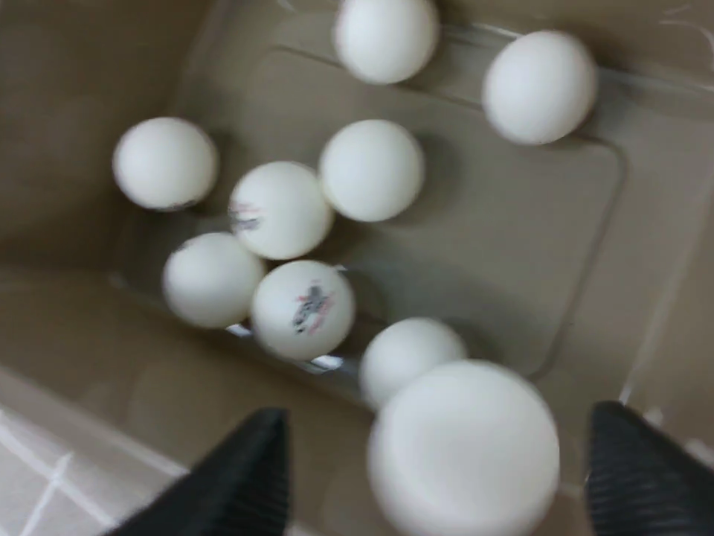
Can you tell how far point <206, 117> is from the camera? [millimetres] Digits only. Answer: 325
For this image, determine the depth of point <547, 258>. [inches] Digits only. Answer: 10.6
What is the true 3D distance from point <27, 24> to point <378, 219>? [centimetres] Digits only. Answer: 14.3
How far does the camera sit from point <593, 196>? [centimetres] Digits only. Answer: 26.5
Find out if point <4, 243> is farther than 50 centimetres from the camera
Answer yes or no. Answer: no
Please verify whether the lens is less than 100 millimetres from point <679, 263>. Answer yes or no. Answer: no
